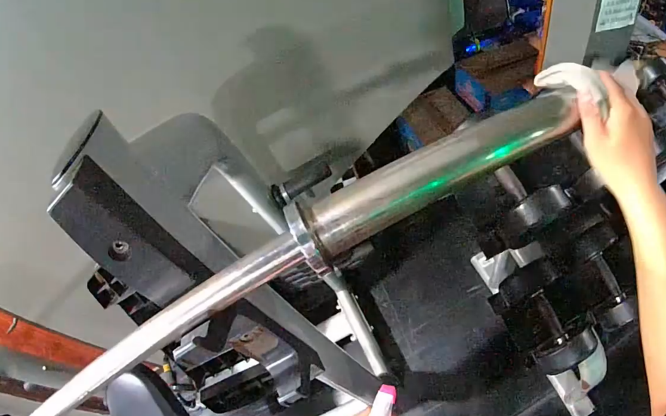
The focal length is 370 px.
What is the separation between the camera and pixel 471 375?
3.949 ft

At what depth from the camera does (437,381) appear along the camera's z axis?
1.268 m

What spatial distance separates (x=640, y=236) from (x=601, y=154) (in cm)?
8.8

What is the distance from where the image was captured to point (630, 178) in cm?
25.5

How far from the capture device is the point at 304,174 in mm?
1039

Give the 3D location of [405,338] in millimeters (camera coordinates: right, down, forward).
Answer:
(284, 523, 1388)

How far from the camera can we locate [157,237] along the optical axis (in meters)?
0.287

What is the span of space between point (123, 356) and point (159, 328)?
0.059m

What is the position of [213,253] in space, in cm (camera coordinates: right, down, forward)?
(-13.7, 4.7, 40.1)

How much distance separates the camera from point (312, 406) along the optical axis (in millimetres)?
1306

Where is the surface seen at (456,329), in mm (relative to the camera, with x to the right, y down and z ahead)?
(476, 469, 1313)

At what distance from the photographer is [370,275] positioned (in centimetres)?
161.2

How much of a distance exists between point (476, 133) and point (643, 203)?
0.174 meters

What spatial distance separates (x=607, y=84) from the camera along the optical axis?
256 millimetres

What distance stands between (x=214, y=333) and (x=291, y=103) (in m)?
0.745

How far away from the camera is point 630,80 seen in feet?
0.925
